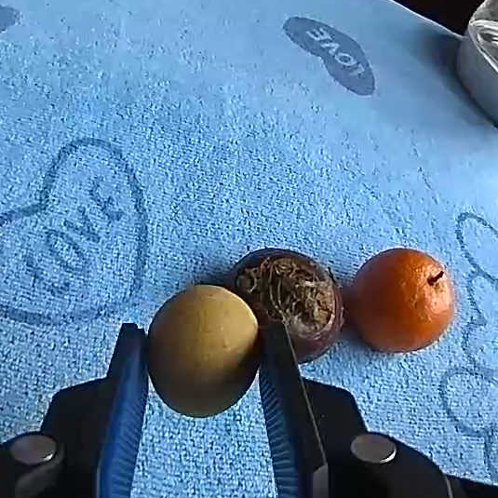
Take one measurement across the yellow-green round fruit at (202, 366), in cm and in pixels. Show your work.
Real size ≈ 2.9 cm
Endpoints: (200, 418), (206, 284)
Size in pixels = sqrt((206 - 200)^2 + (418 - 284)^2) = 134 px
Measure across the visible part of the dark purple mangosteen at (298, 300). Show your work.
Real size ≈ 3.9 cm
Endpoints: (249, 254), (337, 336)
Size in pixels = sqrt((337 - 249)^2 + (336 - 254)^2) = 120 px
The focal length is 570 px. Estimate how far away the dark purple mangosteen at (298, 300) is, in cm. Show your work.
Distance = focal length * real size / size in pixels = 570 * 3.9 / 120 = 18.5 cm
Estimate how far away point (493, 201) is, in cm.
29.6
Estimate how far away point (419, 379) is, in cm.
19.6
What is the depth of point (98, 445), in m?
0.076
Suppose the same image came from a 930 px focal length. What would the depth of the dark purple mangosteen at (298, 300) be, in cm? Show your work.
Distance = focal length * real size / size in pixels = 930 * 3.9 / 120 = 30.2 cm
